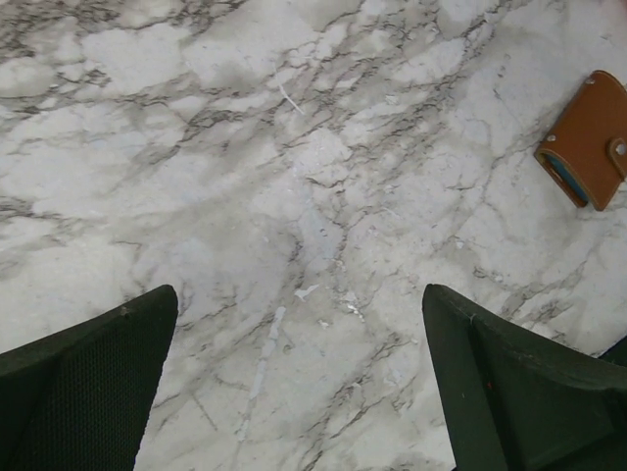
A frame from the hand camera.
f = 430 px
I want the depth gap: how far behind the bare marble table at x=196, y=147 is the surface at x=452, y=158?

It's 59 mm deeper.

Can you tell how far the surface at x=72, y=350 is from the camera?

Approximately 87 mm.

Depth comparison between the surface at x=548, y=130 and the surface at x=13, y=129: which is farther?

The surface at x=548, y=130 is the farther one.

how far the bare marble table at x=196, y=147 from the surface at x=548, y=130

Around 296 mm, point to point.

Between the surface at x=72, y=350 and the surface at x=452, y=158, what's the distance?

Estimated: 306 mm.

